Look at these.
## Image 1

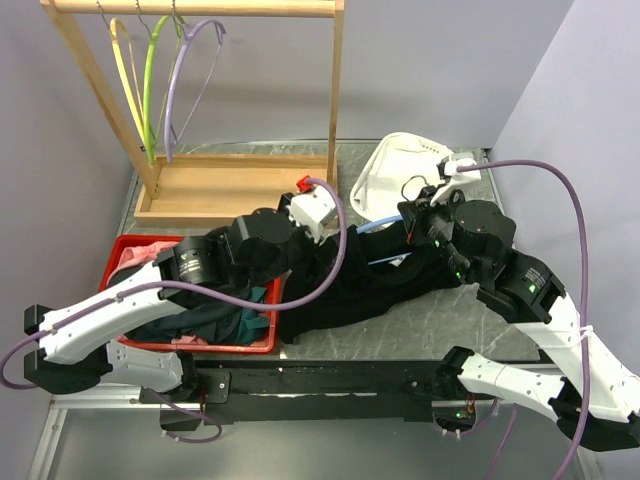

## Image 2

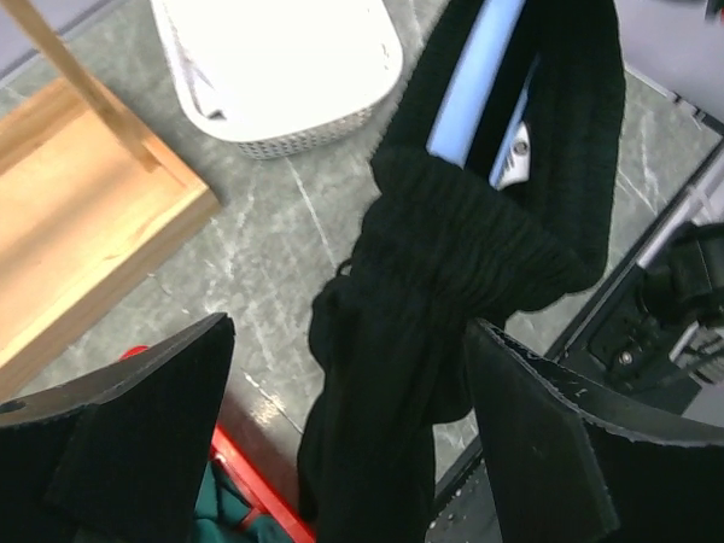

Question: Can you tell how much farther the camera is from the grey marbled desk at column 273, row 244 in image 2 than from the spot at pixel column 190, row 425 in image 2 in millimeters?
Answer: About 421 mm.

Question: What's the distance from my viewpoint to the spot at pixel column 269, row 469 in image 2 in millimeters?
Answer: About 465 mm.

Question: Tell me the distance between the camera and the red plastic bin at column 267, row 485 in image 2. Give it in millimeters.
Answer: About 387 mm.

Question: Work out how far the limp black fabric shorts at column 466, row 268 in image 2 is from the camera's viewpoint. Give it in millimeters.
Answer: About 133 mm.

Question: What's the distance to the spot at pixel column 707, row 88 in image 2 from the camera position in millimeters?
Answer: About 605 mm.

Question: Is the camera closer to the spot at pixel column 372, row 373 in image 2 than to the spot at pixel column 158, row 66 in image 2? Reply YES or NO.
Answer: YES.

